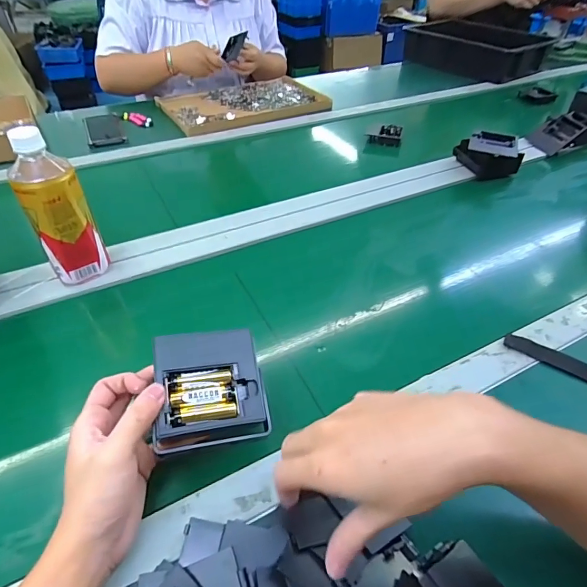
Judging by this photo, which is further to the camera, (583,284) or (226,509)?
(583,284)

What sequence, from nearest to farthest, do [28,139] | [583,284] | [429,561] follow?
1. [429,561]
2. [28,139]
3. [583,284]

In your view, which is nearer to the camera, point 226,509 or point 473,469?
point 473,469

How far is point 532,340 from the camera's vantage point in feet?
1.473

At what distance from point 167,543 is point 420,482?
0.662 feet

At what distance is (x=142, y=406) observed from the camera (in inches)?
11.35

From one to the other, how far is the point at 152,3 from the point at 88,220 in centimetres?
86.5

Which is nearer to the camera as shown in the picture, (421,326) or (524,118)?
(421,326)

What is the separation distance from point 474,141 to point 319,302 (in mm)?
453

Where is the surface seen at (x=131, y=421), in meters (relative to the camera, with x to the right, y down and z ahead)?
(-0.114, 0.090, 0.280)

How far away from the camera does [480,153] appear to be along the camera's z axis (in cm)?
71.2

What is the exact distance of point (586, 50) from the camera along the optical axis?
1349mm

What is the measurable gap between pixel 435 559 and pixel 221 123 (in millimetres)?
890

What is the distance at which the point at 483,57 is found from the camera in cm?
120.8

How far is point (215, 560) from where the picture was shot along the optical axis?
0.278 metres

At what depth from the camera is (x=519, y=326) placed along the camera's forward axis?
0.458m

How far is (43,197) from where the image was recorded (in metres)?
0.437

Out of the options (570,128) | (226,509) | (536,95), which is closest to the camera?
(226,509)

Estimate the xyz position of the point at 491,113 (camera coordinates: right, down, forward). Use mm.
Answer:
(574, -522, 1157)

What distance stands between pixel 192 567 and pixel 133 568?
0.047 metres

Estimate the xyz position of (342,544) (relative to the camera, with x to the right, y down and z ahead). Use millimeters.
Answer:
(30, 156, 248)

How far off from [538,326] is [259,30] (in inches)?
46.39

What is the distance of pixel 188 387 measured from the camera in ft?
1.059
